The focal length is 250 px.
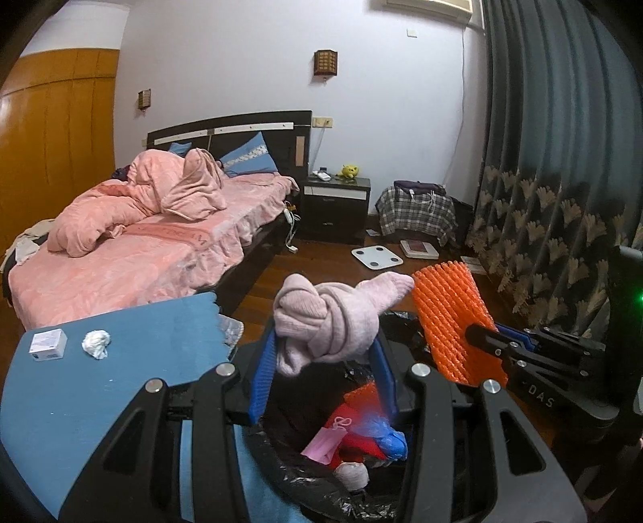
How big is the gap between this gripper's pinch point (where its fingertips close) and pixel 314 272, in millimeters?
1422

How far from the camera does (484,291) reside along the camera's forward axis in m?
1.377

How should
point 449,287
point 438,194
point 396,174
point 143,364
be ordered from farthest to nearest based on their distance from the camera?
point 396,174 > point 438,194 > point 143,364 > point 449,287

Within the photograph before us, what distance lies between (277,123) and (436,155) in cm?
138.2

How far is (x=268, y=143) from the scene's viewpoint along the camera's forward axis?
1.919 m

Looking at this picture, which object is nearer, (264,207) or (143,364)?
(143,364)

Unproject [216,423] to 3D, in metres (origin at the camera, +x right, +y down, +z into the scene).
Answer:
(-0.029, 0.043, 0.053)

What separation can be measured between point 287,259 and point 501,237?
58.17 inches

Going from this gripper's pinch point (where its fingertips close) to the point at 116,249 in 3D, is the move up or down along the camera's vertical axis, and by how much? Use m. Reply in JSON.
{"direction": "up", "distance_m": 0.097}

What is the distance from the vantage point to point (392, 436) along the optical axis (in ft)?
0.998

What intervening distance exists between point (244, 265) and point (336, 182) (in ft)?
3.159

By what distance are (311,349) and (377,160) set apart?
6.795ft

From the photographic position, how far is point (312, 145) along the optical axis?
194.5 cm

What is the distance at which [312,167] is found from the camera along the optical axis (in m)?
2.031

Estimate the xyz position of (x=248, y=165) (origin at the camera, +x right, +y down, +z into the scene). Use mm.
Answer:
(-590, -778, 1769)

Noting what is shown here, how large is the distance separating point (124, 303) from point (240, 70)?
2248mm

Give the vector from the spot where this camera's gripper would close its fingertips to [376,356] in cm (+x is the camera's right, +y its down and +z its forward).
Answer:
(2.1, 0.1, -3.8)

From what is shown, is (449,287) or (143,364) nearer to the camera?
(449,287)

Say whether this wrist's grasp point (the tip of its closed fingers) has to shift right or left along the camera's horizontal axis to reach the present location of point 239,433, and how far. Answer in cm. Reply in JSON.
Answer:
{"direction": "left", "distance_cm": 10.1}

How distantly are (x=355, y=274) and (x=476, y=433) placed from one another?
149.5cm

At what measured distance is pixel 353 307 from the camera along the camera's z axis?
97mm

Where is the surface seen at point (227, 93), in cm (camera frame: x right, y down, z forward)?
(-91.3, -161.5, 179.9)

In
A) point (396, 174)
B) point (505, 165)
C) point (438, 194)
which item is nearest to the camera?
point (505, 165)

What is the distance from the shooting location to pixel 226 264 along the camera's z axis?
100.9cm

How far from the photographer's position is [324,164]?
78.91 inches

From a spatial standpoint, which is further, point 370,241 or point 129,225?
point 370,241

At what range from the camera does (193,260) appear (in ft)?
2.710
